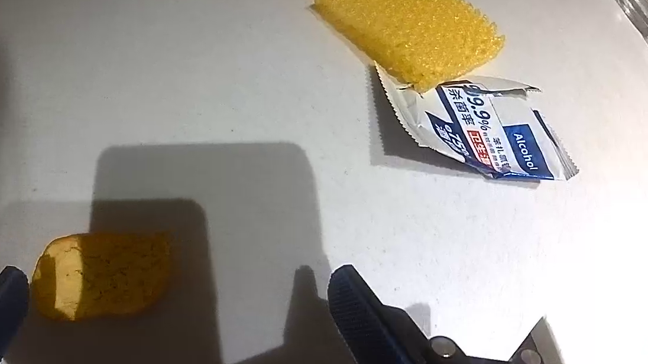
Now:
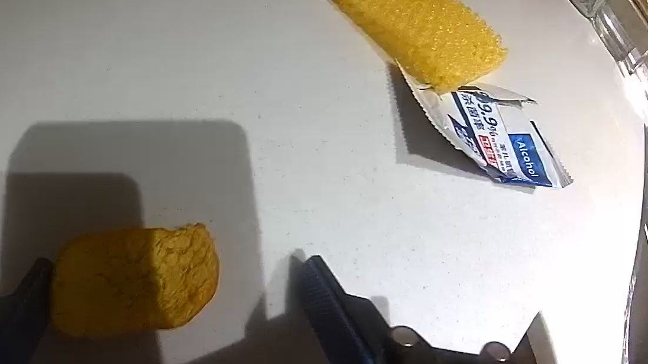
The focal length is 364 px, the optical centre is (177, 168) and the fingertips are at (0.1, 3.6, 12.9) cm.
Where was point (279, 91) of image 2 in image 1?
[255, 105]
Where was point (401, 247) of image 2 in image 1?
[371, 249]
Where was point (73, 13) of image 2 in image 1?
[80, 48]
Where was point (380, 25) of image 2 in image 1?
[357, 30]
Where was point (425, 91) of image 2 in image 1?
[405, 90]
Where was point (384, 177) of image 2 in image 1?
[356, 180]
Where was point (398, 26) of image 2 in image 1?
[373, 29]
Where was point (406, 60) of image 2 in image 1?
[386, 61]
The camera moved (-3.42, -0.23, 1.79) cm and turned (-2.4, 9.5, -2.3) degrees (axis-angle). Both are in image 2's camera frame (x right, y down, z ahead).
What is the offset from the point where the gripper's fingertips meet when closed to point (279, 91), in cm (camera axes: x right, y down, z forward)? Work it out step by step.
Same point in image 1: (255, 105)
Lens distortion: small
With the camera's turn undone = (255, 105) rotated by (2.4, -9.5, 2.3) degrees = (197, 93)
Parallax in x = 197 - 279 = -82 px
Pixels from centre = 197 - 177 = 20 px
Depth = (focal length × move right - pixels from centre × move ahead) / parallax = (364 × (-3.42) - 20 × 1.79) / (-82) = (-1244.88 - 35.8) / (-82) = -1280.68 / (-82) = 15.6 cm
Right of the camera ≈ 4.6 cm
Down from the camera ≈ -3.4 cm
Offset = (right, down, depth) - fingertips = (4.6, -3.4, 15.6) - (0.1, 3.6, 12.9) = (4.5, -7.0, 2.7) cm
Between the fingers? no
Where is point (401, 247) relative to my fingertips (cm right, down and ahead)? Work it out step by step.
Same point in image 1: (371, 249)
Lens distortion: too large to triangulate
Depth by eye ≈ 11.9 cm
Right of the camera ≈ 8.6 cm
Down from the camera ≈ 3.1 cm
Offset = (right, down, depth) - fingertips = (8.6, 3.1, 11.9) - (0.1, 3.6, 12.9) = (8.5, -0.5, -1.0) cm
Between the fingers? no
